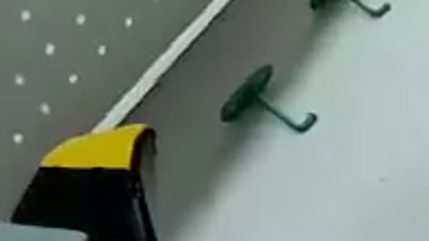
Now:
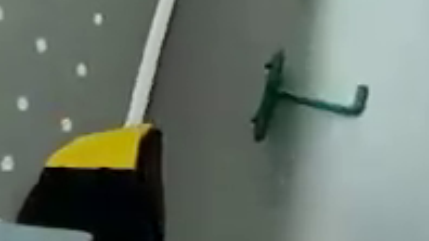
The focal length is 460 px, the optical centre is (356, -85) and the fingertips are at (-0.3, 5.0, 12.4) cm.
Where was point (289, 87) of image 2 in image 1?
[265, 95]
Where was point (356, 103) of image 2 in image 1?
[304, 123]
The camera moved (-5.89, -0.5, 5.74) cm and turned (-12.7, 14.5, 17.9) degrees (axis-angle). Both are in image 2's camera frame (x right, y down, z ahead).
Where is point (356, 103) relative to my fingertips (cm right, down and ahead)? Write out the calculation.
Same point in image 1: (304, 123)
Lens distortion: significant, but it mostly cancels in the depth
Corrected for the turn = (304, 123) rotated by (12.7, -14.5, -17.9) degrees = (241, 40)
Parallax in x = 241 - 356 = -115 px
Pixels from centre = 241 - 356 = -115 px
Depth = (focal length · move right - pixels from centre · move ahead) / parallax = (460 · (-5.89) - (-115) · 5.74) / (-115) = (-2709.4 - (-660.1)) / (-115) = -2049.3 / (-115) = 17.8 cm
Right of the camera ≈ 0.0 cm
Down from the camera ≈ 7.7 cm
From the fingertips = (right, down, depth) - fingertips = (0.0, 7.7, 17.8) - (-0.3, 5.0, 12.4) = (0.3, 2.7, 5.4) cm
Between the fingers? no
